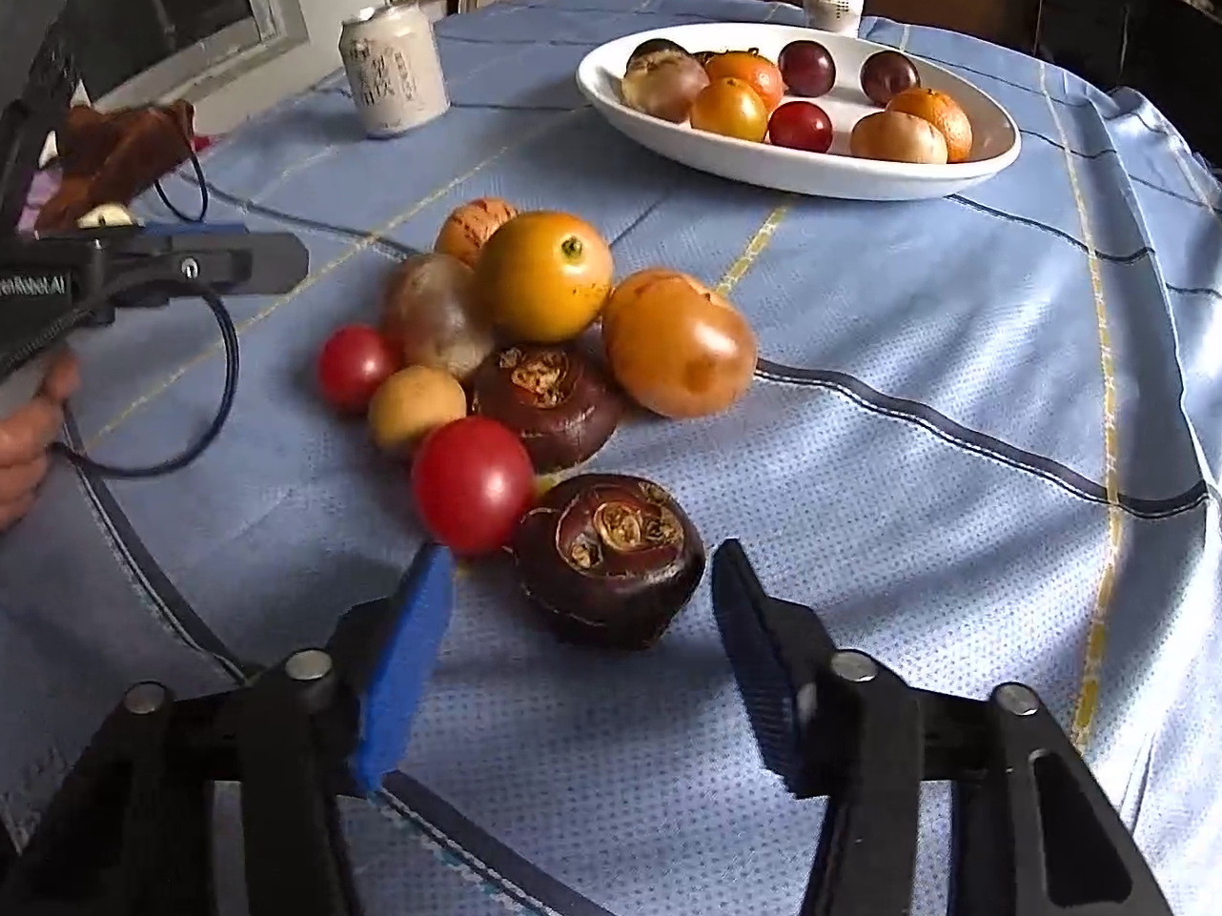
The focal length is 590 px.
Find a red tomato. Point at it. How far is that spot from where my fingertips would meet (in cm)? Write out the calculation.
Where the fingertips would meet: pixel (589, 567), depth ≈ 12.9 cm
Red tomato: pixel (473, 484), depth ≈ 13.0 cm
Forward = object depth - fingertip depth = 13.0 - 12.9 = 0.1 cm
Right of the fingertips ≈ -2.6 cm
Down from the fingertips ≈ -1.9 cm
Distance = sqrt(forward^2 + right^2 + down^2) = sqrt(0.1^2 + (-2.6)^2 + (-1.9)^2) = 3.2 cm
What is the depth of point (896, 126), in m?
0.206
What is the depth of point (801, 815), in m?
0.089
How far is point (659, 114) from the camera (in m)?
0.274
